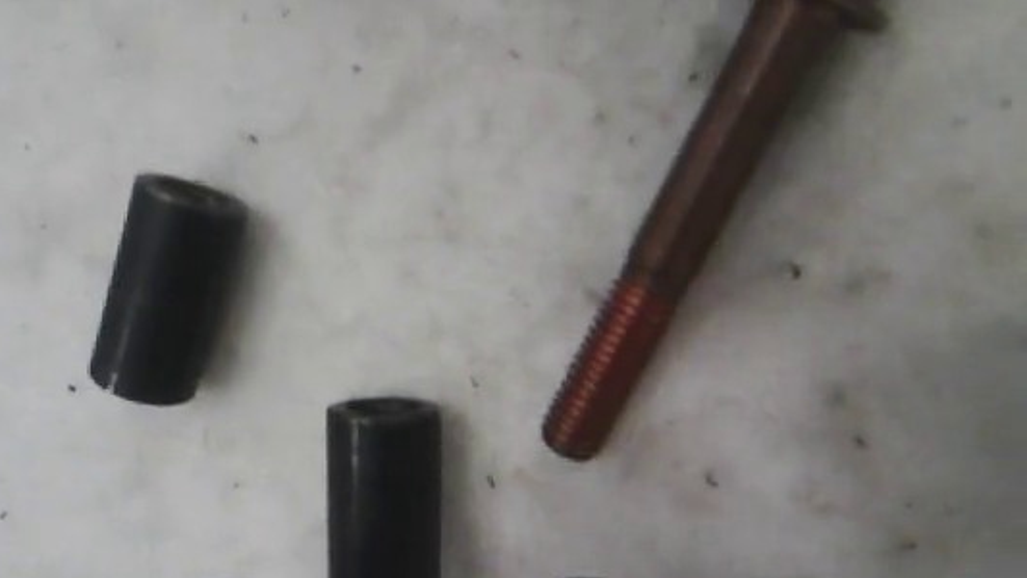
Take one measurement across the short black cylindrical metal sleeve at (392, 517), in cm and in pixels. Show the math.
Actual span ≈ 1.7 cm
Opposite edges: (328, 517), (440, 517)
Span in pixels = 440 - 328 = 112 px
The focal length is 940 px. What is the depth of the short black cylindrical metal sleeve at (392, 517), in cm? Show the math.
Distance = focal length · actual span / span in pixels = 940 · 1.7 / 112 = 14.3 cm
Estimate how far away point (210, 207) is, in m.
0.143
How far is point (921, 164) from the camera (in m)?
0.120
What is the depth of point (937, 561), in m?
0.128
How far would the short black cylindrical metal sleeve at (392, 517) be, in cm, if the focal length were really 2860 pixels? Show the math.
Distance = focal length · actual span / span in pixels = 2860 · 1.7 / 112 = 43.4 cm
